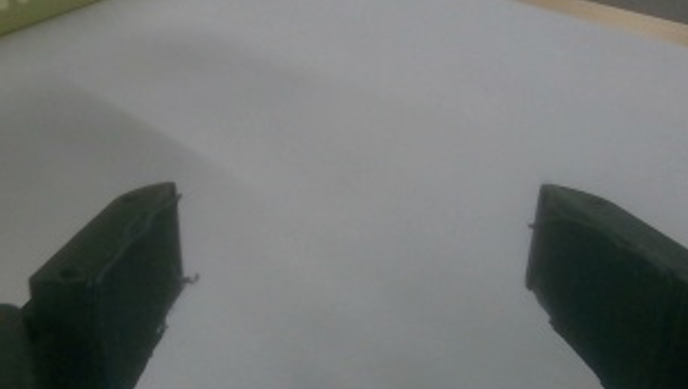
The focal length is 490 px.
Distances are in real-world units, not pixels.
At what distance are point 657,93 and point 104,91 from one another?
13.06 inches

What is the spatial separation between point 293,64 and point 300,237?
0.150 m

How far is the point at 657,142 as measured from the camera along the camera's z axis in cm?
26.5

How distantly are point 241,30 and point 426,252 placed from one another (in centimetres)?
23.2

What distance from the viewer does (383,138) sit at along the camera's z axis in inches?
10.14

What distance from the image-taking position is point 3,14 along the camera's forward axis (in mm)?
330

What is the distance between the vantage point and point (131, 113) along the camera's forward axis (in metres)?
0.268

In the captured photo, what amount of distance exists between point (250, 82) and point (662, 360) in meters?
0.262

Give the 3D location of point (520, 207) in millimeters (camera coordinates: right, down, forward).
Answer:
(78, 6, 224)

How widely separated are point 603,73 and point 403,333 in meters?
0.238

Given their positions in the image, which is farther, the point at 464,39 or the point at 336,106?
the point at 464,39

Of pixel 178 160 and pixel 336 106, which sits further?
pixel 336 106

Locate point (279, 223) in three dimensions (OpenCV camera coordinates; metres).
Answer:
(-0.028, 0.013, 0.211)

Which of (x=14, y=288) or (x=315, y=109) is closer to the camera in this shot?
(x=14, y=288)

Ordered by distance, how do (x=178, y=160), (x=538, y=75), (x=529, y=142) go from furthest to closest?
(x=538, y=75) → (x=529, y=142) → (x=178, y=160)

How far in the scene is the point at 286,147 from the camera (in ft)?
0.817

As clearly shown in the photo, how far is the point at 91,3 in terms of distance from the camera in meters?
0.379

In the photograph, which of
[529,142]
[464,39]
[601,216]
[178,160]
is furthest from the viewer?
[464,39]

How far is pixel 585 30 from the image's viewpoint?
36.2 centimetres

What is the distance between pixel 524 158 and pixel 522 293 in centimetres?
8.5

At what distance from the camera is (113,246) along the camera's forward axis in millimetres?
70

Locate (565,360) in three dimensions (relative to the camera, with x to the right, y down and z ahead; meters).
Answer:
(0.074, 0.056, 0.171)

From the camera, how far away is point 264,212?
0.215 metres
